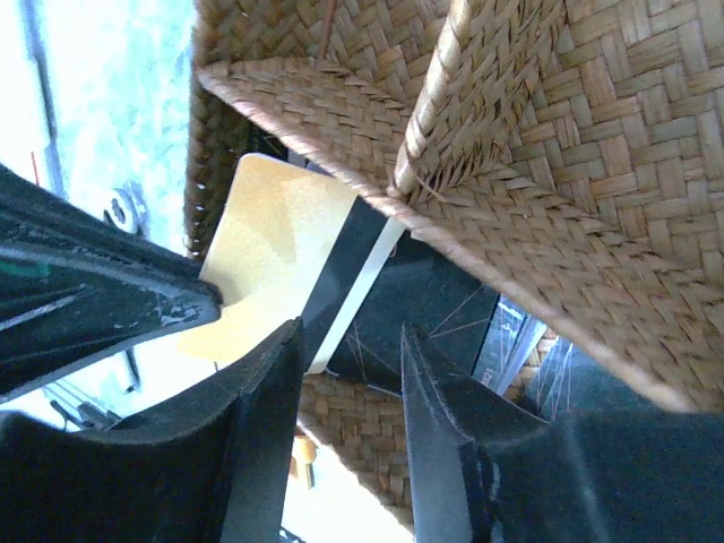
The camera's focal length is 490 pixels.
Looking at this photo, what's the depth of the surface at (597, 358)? 3.8 inches
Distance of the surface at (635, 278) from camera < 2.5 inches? no
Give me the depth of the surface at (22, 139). 15.2 inches
